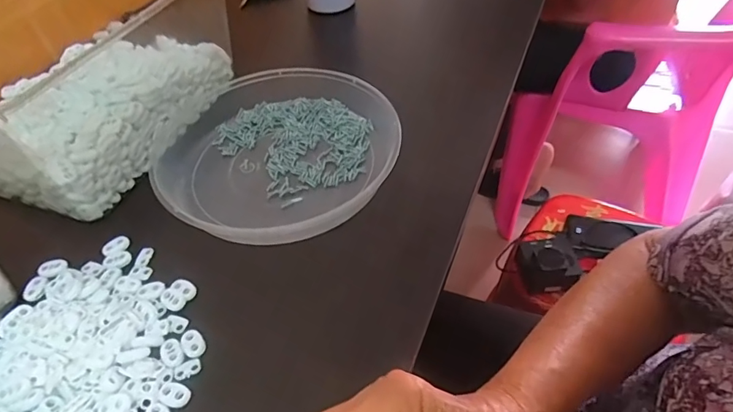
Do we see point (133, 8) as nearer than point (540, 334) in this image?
No

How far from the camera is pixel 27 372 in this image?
0.330m

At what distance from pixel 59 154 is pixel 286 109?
22.9 cm

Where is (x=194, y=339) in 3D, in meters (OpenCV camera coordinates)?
(-0.128, 0.099, 0.351)

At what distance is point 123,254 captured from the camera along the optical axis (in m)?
0.413

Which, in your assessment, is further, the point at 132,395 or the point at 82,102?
the point at 82,102

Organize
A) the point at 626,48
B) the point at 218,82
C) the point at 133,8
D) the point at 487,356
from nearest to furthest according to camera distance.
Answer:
the point at 487,356, the point at 218,82, the point at 133,8, the point at 626,48

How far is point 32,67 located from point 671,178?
1.344 meters

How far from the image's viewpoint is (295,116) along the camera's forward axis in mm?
532

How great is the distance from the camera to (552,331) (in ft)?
0.979

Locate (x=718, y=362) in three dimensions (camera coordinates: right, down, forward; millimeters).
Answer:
(191, 85, 253)

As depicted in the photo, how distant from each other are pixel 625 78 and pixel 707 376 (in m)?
0.867

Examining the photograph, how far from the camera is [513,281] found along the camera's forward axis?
2.346 ft

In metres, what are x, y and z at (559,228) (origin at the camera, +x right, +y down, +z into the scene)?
(0.331, 0.038, 0.807)

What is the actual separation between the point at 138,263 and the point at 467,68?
2.294 ft

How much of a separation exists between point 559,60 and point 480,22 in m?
0.302

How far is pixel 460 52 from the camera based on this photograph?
0.869 m

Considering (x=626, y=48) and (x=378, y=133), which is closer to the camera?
(x=378, y=133)

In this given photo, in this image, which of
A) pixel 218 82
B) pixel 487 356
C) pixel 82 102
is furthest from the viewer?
pixel 218 82

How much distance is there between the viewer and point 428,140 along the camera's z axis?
1.019m

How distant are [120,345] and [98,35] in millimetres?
550

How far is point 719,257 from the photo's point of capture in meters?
0.269

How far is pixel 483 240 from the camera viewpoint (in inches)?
52.59
